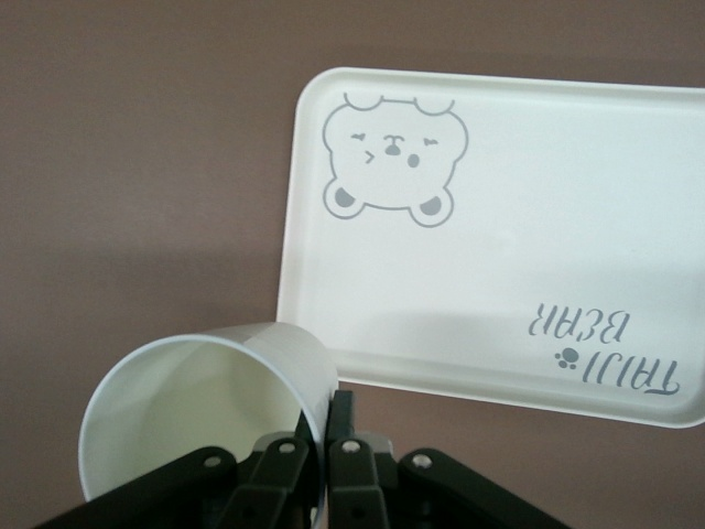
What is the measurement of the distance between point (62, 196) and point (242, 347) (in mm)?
312

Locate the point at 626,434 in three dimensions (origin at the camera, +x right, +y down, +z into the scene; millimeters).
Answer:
(191, 117, 299)

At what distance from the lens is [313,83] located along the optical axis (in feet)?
0.975

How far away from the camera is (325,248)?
1.034 feet

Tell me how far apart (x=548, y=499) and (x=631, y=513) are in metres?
0.057

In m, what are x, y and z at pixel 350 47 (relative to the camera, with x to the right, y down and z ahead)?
(-0.004, -0.160, 0.308)

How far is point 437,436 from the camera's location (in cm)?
31.5

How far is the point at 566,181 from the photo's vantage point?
29.2 cm

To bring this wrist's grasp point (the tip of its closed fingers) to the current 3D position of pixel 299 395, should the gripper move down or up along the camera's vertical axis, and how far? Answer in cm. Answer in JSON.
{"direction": "up", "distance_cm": 2.6}

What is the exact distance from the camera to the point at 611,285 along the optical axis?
292 mm

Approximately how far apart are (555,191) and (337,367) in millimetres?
198

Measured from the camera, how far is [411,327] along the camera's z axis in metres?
0.310

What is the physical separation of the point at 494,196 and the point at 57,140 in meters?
0.344

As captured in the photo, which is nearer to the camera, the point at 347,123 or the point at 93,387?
the point at 347,123

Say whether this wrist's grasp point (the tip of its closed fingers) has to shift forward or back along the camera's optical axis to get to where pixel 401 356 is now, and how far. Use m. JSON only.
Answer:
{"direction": "forward", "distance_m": 0.147}

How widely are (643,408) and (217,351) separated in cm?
28.8

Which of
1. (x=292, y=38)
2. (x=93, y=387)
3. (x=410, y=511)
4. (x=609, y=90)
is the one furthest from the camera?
(x=93, y=387)

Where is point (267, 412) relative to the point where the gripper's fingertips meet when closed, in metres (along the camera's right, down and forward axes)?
(-0.033, 0.007, 0.042)

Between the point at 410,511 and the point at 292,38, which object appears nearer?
the point at 410,511

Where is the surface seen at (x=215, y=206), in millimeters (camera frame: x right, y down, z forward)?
(-108, -48, 328)

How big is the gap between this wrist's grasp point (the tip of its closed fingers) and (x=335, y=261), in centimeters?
16.5

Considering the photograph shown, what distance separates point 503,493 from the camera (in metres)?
0.098

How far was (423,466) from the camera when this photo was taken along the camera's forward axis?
10.8 cm

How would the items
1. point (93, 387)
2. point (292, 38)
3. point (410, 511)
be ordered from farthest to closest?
1. point (93, 387)
2. point (292, 38)
3. point (410, 511)

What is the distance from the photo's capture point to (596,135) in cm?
28.8

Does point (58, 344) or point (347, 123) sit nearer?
point (347, 123)

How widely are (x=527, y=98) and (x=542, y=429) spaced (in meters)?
0.234
